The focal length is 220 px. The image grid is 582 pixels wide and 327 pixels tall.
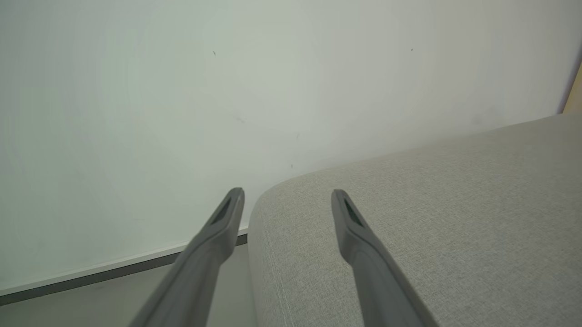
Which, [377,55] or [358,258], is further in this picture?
[377,55]

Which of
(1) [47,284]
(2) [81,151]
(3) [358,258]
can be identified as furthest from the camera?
(1) [47,284]

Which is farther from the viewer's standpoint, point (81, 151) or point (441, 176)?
point (81, 151)

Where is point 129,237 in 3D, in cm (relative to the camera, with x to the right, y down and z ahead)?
(-48.6, 16.9, 66.5)

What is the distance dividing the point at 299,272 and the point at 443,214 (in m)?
0.21

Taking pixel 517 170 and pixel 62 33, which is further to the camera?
pixel 62 33

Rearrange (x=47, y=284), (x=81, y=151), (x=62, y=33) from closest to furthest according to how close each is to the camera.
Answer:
(x=62, y=33) < (x=81, y=151) < (x=47, y=284)

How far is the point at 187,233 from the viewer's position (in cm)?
71.2

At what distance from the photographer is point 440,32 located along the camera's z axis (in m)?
0.64

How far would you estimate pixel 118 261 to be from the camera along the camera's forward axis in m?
0.68

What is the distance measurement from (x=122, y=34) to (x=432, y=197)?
680mm

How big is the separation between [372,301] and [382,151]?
2.583 feet

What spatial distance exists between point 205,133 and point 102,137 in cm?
24.2

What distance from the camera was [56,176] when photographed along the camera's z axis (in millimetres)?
538

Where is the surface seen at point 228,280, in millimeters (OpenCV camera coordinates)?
(-186, 304, 678)

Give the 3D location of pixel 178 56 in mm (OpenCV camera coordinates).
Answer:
(-257, -290, 503)

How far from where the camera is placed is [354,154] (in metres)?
0.75

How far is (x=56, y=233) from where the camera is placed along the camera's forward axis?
597 mm

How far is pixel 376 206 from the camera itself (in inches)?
13.17

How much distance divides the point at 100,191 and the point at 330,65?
71.2cm

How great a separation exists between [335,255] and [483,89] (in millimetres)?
921

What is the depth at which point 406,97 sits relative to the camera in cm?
70.5

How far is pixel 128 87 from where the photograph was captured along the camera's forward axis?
0.50 meters
